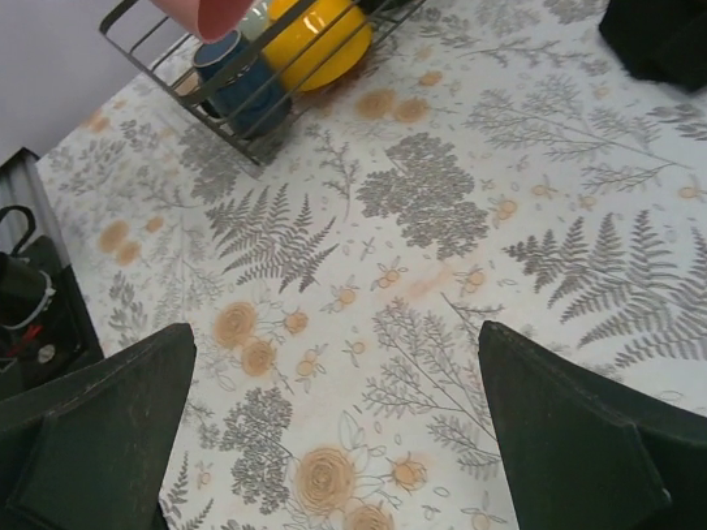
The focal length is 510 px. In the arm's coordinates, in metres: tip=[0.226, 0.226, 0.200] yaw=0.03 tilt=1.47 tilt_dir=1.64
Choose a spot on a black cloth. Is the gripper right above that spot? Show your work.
Black cloth: at (680, 21)
Where the gripper would land: (466, 468)
Error right in the picture: about 0.198 m
Error up in the picture: about 0.281 m
Picture right, in the arm's axes = (cos(yaw), sin(yaw)) = (cos(0.03), sin(0.03)) = (1.000, 0.030)
Picture up, in the arm's axes = (-sin(yaw), cos(yaw)) = (-0.030, 1.000)
Move = error right * picture right + error up * picture up = 0.198 * (1.000, 0.030) + 0.281 * (-0.030, 1.000) = (0.190, 0.287) m
Target = tip + move = (0.226, 0.226) + (0.190, 0.287) = (0.416, 0.513) m
Distance to move = sqrt(0.190^2 + 0.287^2) = 0.344 m
Lined up (within 0.02 m)? 0.344 >= 0.02, so no
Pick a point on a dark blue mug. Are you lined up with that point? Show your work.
Dark blue mug: at (251, 110)
Where the gripper would land: (466, 468)
Error right in the picture: about -0.135 m
Error up in the picture: about 0.302 m
Picture right, in the arm's axes = (cos(yaw), sin(yaw)) = (cos(0.03), sin(0.03)) = (1.000, 0.030)
Picture up, in the arm's axes = (-sin(yaw), cos(yaw)) = (-0.030, 1.000)
Move = error right * picture right + error up * picture up = -0.135 * (1.000, 0.030) + 0.302 * (-0.030, 1.000) = (-0.144, 0.298) m
Target = tip + move = (0.226, 0.226) + (-0.144, 0.298) = (0.082, 0.524) m
Distance to move = sqrt((-0.144)^2 + 0.298^2) = 0.331 m
Lined up (within 0.02 m)? 0.331 >= 0.02, so no
